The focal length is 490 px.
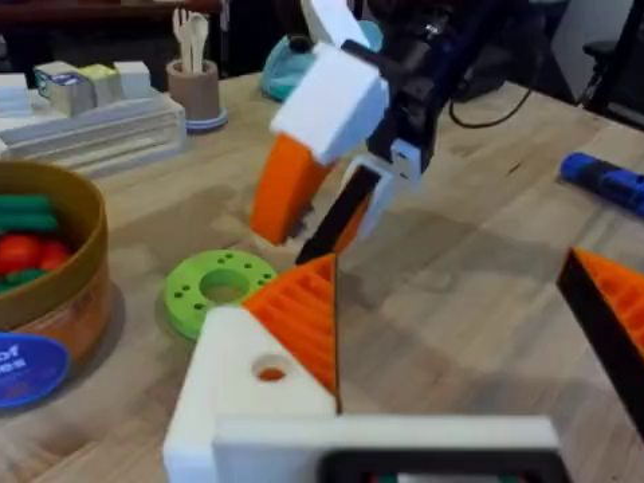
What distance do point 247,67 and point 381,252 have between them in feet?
8.29

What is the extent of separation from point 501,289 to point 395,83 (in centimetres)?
24.5

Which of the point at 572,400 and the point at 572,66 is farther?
the point at 572,66

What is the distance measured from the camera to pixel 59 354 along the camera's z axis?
11.15 inches

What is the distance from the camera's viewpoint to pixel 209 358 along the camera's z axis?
11.6 cm

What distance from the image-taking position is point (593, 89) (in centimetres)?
168.7

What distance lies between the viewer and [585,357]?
1.266 ft

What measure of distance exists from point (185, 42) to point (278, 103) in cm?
16.0

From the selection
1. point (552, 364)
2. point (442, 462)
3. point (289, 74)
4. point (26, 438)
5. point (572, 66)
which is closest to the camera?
point (442, 462)

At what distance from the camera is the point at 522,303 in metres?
0.43

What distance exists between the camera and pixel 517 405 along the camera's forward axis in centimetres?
34.0

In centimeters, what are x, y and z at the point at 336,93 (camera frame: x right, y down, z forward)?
(0.7, -7.5, 24.8)

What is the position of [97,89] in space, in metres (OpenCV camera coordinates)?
(-0.226, -0.153, 0.498)

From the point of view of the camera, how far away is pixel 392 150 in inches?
12.57

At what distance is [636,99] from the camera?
5.072ft

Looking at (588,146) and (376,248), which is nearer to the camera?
(376,248)

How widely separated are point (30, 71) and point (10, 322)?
1375 millimetres

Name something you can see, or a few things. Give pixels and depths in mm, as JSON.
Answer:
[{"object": "holder", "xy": [185, 298], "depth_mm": 356}]
